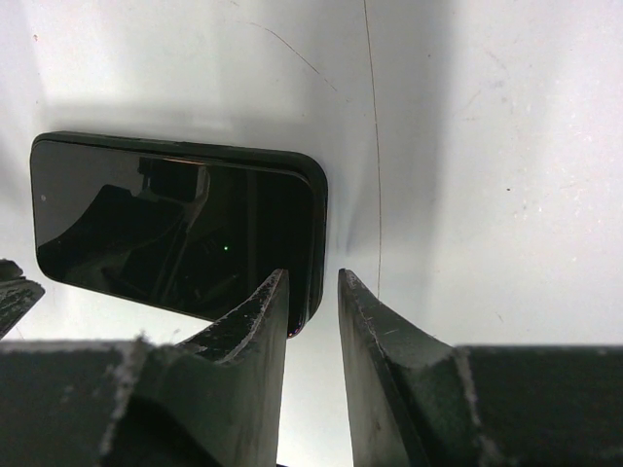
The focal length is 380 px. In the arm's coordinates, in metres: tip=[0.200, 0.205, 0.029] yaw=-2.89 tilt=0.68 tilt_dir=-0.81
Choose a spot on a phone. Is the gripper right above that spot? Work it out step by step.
Phone: pixel (178, 228)
Going straight down, the gripper lands at: (316, 264)
Gap right in the picture ≈ -0.067 m
Gap up in the picture ≈ 0.010 m
Picture right, in the arm's axes = (cos(yaw), sin(yaw)) = (cos(-2.89), sin(-2.89)) = (-0.969, -0.249)
Picture up, in the arm's axes = (-sin(yaw), cos(yaw)) = (0.249, -0.969)
Move = gap right · picture right + gap up · picture up = -0.067 · (-0.969, -0.249) + 0.010 · (0.249, -0.969) = (0.067, 0.007) m
Goal = tip + move = (0.200, 0.205) + (0.067, 0.007) = (0.267, 0.212) m
Distance to move = √(0.067² + 0.007²) = 0.067 m
Lined up (within 0.02 m)? 0.067 ≥ 0.02, so no
